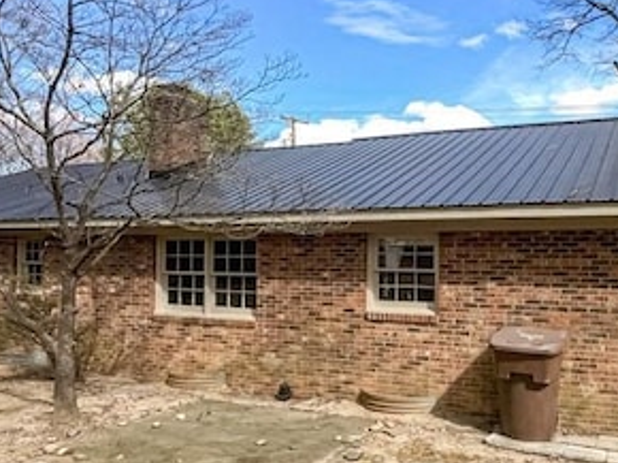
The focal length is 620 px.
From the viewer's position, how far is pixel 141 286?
10.4 metres

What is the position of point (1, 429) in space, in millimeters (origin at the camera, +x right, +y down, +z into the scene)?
(-3236, 2167, 7214)

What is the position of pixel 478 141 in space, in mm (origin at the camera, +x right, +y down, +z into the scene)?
(2897, -1490, 10334)

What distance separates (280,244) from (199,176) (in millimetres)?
1541

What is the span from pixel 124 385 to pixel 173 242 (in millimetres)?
2255

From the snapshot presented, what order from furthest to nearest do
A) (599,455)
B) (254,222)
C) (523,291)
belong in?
(254,222), (523,291), (599,455)

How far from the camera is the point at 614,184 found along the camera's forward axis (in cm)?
660

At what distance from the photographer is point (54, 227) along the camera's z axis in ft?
34.1

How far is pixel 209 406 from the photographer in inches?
322

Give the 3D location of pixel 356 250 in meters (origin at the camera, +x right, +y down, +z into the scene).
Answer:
(0.68, 0.28, 8.30)

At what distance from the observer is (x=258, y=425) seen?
23.3 ft

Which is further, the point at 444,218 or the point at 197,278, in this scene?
the point at 197,278

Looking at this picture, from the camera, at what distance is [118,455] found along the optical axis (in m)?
6.18

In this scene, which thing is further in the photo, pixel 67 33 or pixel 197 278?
pixel 197 278

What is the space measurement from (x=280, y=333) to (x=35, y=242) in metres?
5.70

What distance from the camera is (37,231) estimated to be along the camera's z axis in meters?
11.9

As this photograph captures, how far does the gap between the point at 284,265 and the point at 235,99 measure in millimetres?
2316

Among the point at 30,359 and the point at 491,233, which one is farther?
the point at 30,359

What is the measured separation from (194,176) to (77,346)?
14.3 feet

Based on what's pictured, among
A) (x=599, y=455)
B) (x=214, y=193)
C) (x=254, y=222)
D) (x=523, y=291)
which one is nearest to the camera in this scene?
(x=599, y=455)

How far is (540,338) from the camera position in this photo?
6334 mm

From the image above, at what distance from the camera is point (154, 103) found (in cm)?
811

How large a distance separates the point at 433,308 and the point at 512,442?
206 centimetres
